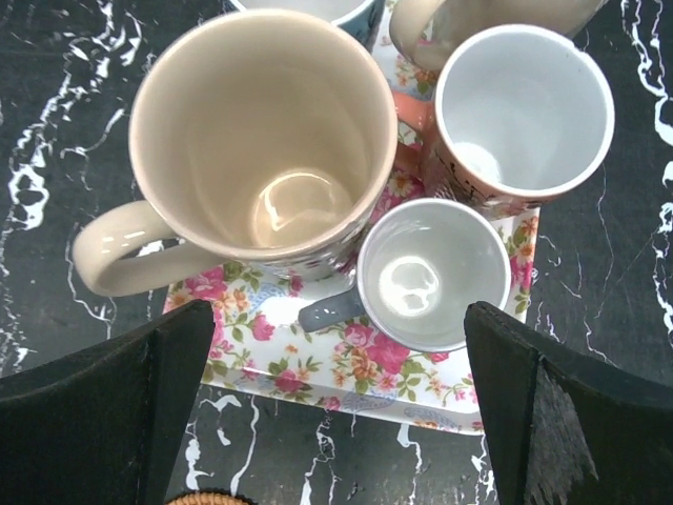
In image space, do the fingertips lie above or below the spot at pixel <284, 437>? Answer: above
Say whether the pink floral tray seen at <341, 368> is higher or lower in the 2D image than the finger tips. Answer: lower
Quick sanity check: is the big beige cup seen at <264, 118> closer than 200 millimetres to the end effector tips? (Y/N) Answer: Y
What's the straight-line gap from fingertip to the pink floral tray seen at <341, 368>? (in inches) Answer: about 5 inches
